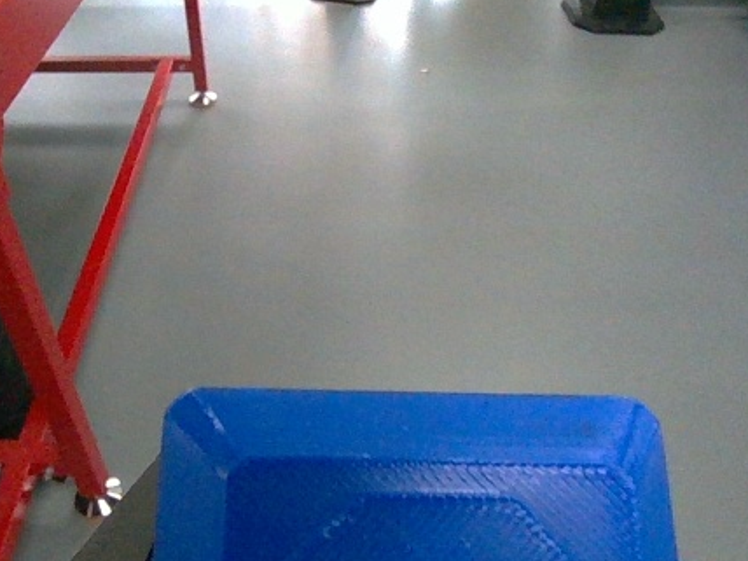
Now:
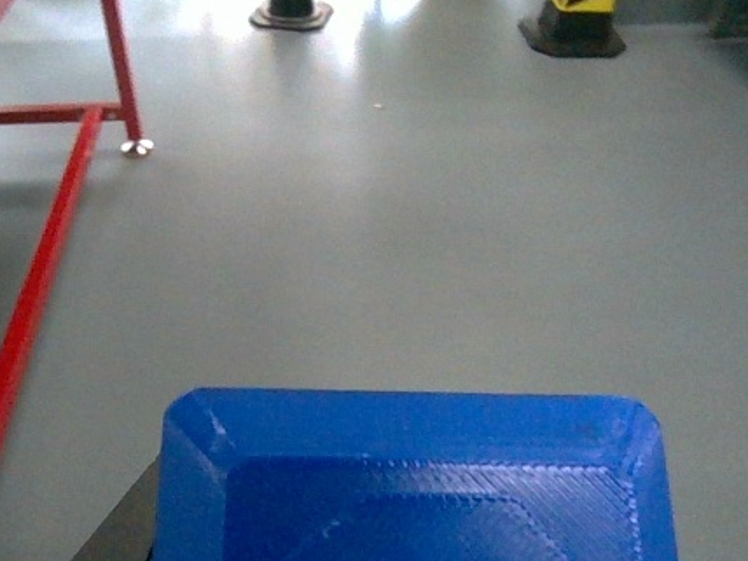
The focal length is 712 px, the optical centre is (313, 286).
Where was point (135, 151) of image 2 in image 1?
[201, 101]
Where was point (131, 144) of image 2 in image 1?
[198, 95]
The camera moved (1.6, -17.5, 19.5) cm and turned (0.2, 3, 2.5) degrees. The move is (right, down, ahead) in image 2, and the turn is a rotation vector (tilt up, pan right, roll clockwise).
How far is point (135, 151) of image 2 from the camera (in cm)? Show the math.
In image 1: (201, 101)
Lens distortion: small
Without the rotation = (201, 101) rotated by (-0.2, -3, -2.5) degrees = (155, 108)
Parallax in y = 108 - 151 = -43 px
Pixels from centre = 108 - 286 = -178 px
Depth = (focal length * move down - pixels from centre * move ahead) / parallax = (712 * (-17.5) - (-178) * 19.5) / (-43) = (-12460 - (-3471)) / (-43) = -8989 / (-43) = 209.0 cm
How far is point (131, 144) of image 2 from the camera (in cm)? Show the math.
In image 1: (198, 95)
Lens distortion: small
Without the rotation = (198, 95) rotated by (-0.2, -3, -2.5) degrees = (151, 102)
Parallax in y = 102 - 144 = -42 px
Pixels from centre = 102 - 286 = -184 px
Depth = (focal length * move down - pixels from centre * move ahead) / parallax = (712 * (-17.5) - (-184) * 19.5) / (-42) = (-12460 - (-3588)) / (-42) = -8872 / (-42) = 211.2 cm
